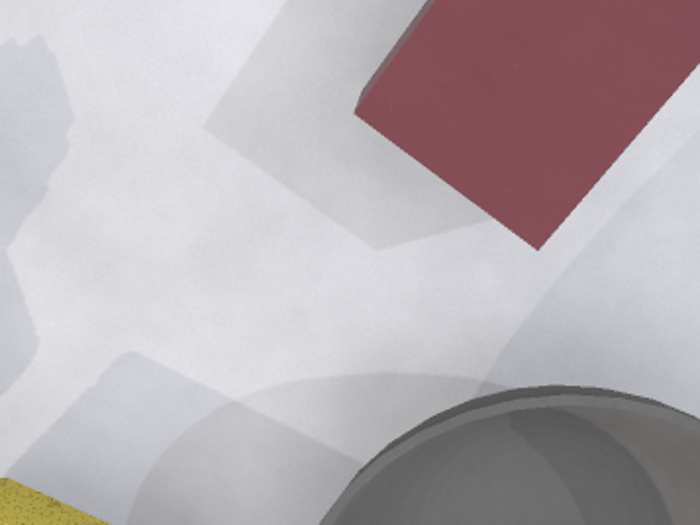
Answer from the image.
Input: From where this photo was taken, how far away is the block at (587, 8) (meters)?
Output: 0.201 meters
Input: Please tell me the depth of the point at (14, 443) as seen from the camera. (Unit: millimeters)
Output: 294 millimeters
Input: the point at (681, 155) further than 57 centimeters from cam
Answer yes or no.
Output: no
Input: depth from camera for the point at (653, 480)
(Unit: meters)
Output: 0.275 meters
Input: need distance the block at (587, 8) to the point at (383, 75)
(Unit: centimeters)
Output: 4.9 centimeters
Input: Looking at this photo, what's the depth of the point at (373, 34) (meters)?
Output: 0.241 meters
